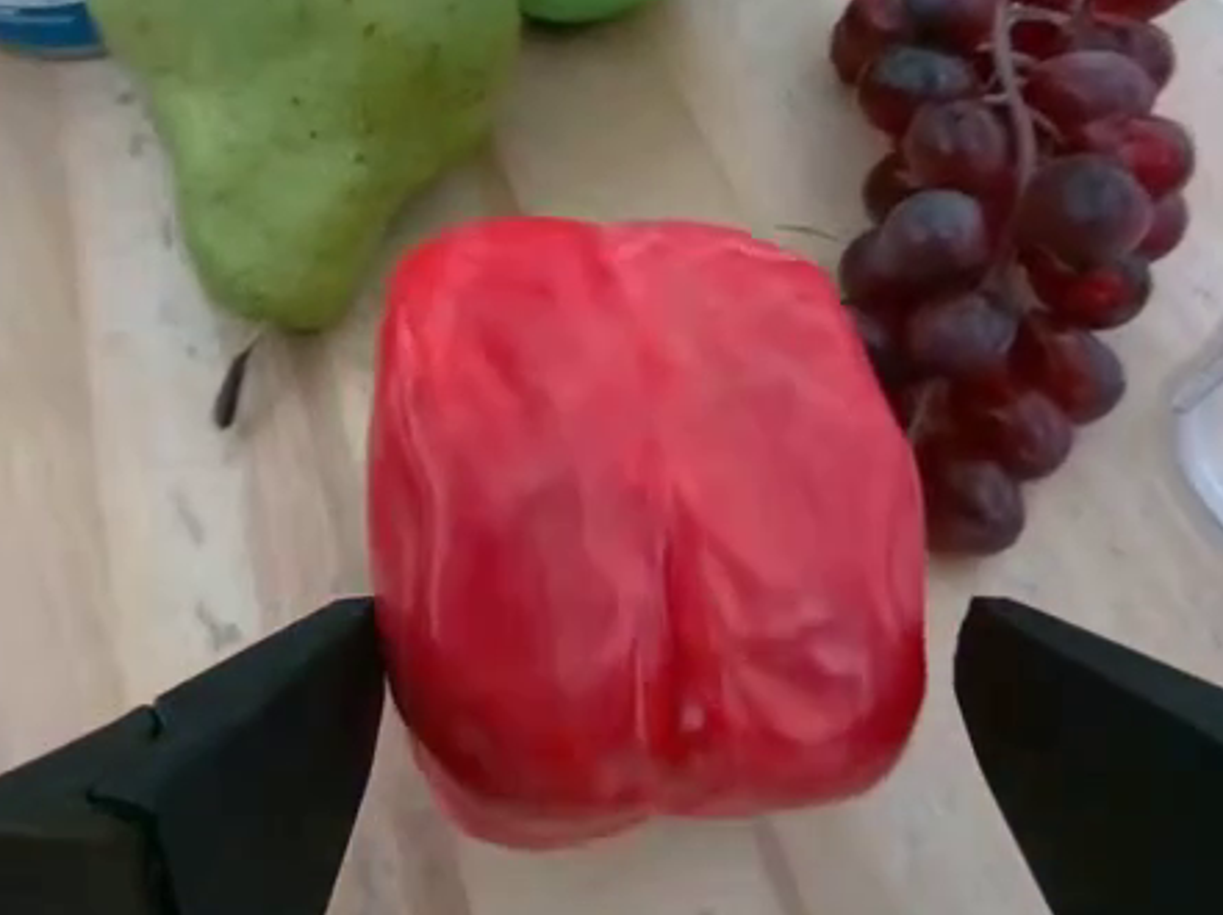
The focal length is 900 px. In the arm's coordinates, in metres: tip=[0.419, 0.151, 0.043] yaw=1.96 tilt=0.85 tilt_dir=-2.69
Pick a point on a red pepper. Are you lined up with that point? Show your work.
Red pepper: pixel (642, 514)
Spot straight below the gripper: (662, 623)
Offset right in the image ≈ -0.002 m
Offset up in the image ≈ 0.006 m
Image right, in the arm's axes = (cos(yaw), sin(yaw)) = (cos(1.96), sin(1.96)) = (-0.379, 0.925)
Image up, in the arm's axes = (-sin(yaw), cos(yaw)) = (-0.925, -0.379)
Move = offset right · image right + offset up · image up = -0.002 · (-0.379, 0.925) + 0.006 · (-0.925, -0.379) = (-0.005, -0.004) m
New position = tip + move = (0.419, 0.151) + (-0.005, -0.004) = (0.414, 0.147) m
Length of the move = √((-0.005)² + (-0.004)²) = 0.006 m
Lined up (within 0.02 m)? 0.006 < 0.02, so yes
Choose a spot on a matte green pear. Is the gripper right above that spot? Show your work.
Matte green pear: pixel (311, 112)
Spot straight below the gripper: (662, 623)
Offset right in the image ≈ -0.056 m
Offset up in the image ≈ 0.092 m
Image right, in the arm's axes = (cos(yaw), sin(yaw)) = (cos(1.96), sin(1.96)) = (-0.379, 0.925)
Image up, in the arm's axes = (-sin(yaw), cos(yaw)) = (-0.925, -0.379)
Move = offset right · image right + offset up · image up = -0.056 · (-0.379, 0.925) + 0.092 · (-0.925, -0.379) = (-0.064, -0.087) m
New position = tip + move = (0.419, 0.151) + (-0.064, -0.087) = (0.355, 0.064) m
Length of the move = √((-0.064)² + (-0.087)²) = 0.108 m
Lined up (within 0.02 m)? 0.108 ≥ 0.02, so no
